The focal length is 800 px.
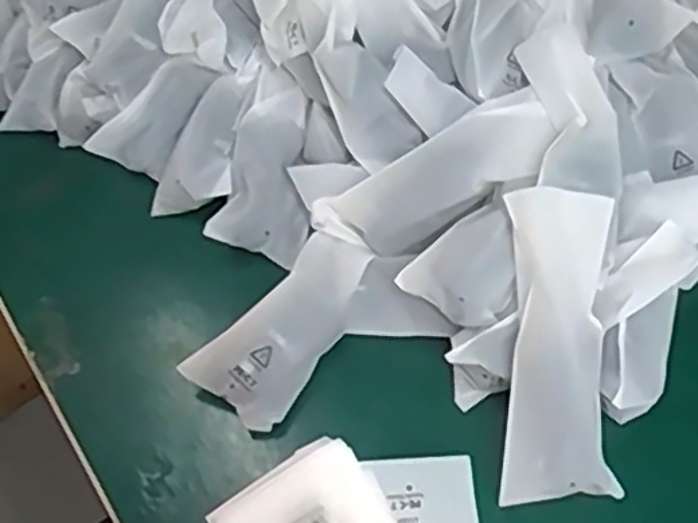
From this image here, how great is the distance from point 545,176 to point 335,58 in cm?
13.4

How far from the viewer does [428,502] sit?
0.394 metres

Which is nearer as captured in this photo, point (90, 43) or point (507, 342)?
point (507, 342)

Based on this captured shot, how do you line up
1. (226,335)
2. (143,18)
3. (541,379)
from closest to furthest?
1. (541,379)
2. (226,335)
3. (143,18)

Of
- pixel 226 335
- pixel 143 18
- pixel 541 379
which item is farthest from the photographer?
pixel 143 18

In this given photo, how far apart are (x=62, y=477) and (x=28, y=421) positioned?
0.384ft

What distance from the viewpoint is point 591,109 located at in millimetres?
430

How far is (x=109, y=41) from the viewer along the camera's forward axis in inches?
19.69

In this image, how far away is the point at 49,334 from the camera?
1.553 feet

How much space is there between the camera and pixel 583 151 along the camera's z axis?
421mm

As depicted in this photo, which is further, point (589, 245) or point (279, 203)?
point (279, 203)

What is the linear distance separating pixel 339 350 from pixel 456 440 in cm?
8.0

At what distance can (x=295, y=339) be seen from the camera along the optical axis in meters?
0.430

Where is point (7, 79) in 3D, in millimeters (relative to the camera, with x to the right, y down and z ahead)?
(-221, -119, 531)

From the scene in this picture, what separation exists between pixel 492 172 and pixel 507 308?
7.4 centimetres

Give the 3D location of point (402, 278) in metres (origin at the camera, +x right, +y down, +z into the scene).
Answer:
(0.029, 0.009, 0.418)

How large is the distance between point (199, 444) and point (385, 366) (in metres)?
0.106

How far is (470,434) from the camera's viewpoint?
16.97 inches

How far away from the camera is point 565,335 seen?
1.305ft

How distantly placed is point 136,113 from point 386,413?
240 mm

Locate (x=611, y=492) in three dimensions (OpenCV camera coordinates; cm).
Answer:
(13.2, 11.6, 39.9)

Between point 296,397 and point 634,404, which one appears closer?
point 634,404

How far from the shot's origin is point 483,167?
16.90 inches
